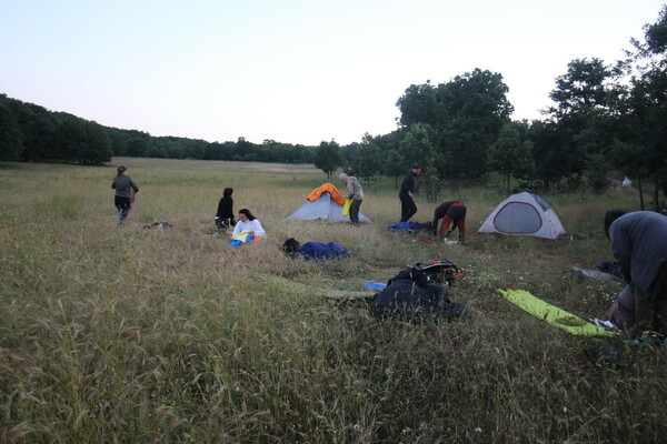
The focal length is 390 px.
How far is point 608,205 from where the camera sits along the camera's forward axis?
14.8 m

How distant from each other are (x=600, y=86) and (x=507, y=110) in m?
12.1

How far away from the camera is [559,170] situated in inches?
971

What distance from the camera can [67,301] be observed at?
3605 millimetres

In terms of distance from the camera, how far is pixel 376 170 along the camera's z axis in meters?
39.0

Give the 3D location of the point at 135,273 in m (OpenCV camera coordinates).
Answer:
(-2.14, 0.56, 4.18)

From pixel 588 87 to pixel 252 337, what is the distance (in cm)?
2675

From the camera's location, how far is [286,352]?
296cm

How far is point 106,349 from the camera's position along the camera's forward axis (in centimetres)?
278

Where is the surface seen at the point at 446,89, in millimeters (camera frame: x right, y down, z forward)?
(10752, -12659, 36969)

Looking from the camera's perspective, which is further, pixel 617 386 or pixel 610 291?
pixel 610 291

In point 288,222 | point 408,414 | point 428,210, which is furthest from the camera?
point 428,210

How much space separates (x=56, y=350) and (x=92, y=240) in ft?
14.9

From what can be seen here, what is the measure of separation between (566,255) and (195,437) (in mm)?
8407

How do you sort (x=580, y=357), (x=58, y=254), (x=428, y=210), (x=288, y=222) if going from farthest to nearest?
(x=428, y=210)
(x=288, y=222)
(x=58, y=254)
(x=580, y=357)

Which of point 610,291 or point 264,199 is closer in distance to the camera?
point 610,291

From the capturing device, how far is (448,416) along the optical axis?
2.71 metres

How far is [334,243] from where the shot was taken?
7.67 m

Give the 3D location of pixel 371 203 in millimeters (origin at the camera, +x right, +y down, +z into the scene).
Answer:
(1674, -801, 16938)

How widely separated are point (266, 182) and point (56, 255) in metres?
35.9

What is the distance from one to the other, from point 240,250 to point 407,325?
419cm

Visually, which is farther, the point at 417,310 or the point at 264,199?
the point at 264,199

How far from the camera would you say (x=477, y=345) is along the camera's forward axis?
10.9ft
